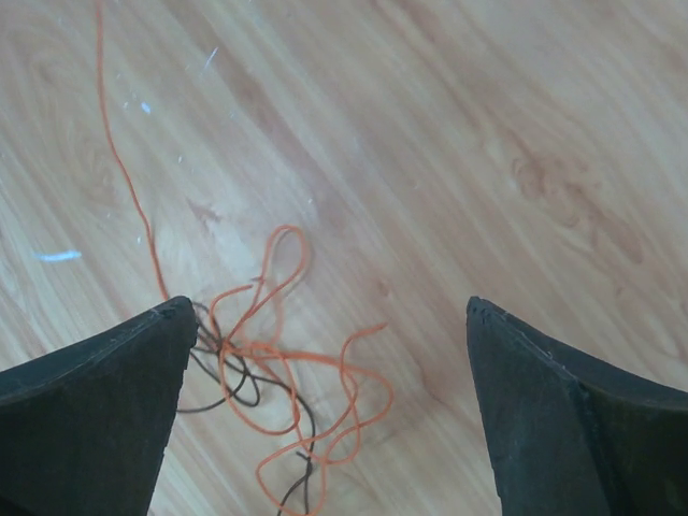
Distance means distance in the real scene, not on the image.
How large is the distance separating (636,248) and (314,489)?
0.218 metres

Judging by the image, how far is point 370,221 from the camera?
256 millimetres

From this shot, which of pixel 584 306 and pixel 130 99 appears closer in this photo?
pixel 584 306

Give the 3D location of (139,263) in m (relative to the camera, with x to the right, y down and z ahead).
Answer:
(-0.123, 0.004, 0.275)

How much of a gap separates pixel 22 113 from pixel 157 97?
9.2 centimetres

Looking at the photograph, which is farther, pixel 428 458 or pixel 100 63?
pixel 100 63

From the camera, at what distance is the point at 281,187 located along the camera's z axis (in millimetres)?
263

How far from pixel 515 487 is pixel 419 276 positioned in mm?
155

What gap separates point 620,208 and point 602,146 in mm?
33

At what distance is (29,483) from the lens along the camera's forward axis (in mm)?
73

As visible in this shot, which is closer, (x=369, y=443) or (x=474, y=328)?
(x=474, y=328)

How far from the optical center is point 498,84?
24.6 centimetres

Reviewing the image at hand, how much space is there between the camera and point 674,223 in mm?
235

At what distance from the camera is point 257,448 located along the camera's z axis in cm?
26.6

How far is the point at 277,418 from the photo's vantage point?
10.41 inches

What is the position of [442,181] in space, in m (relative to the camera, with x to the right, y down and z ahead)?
(0.054, -0.042, 0.251)

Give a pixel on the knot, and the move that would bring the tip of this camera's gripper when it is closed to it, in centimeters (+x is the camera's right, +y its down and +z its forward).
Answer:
(225, 348), offset (-6.3, 3.6, 11.9)

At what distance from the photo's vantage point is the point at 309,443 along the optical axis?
262 mm
